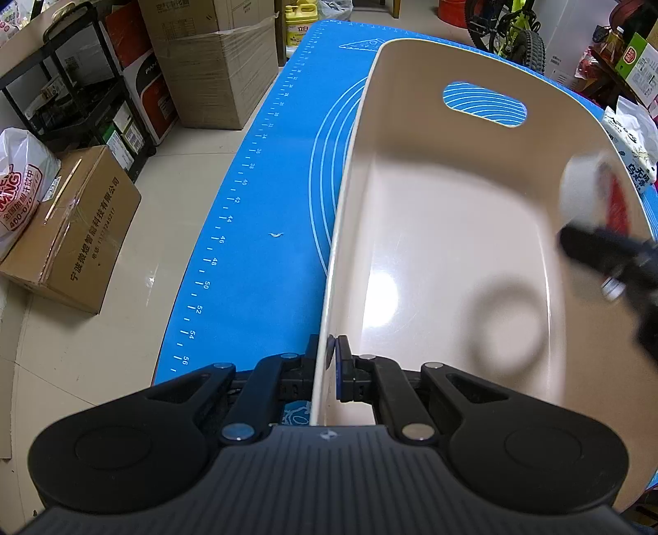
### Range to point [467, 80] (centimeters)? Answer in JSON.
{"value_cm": 19.5}

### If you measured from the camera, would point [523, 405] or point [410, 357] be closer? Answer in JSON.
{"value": "point [523, 405]"}

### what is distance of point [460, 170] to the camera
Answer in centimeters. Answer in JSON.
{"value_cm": 26.6}

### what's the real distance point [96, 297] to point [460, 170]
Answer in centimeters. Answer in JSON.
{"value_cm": 83.6}

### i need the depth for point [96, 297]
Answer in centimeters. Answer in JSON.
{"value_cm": 63.2}

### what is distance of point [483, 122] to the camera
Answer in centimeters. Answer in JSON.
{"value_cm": 22.5}

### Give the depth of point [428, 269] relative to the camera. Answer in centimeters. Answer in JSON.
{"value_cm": 22.6}

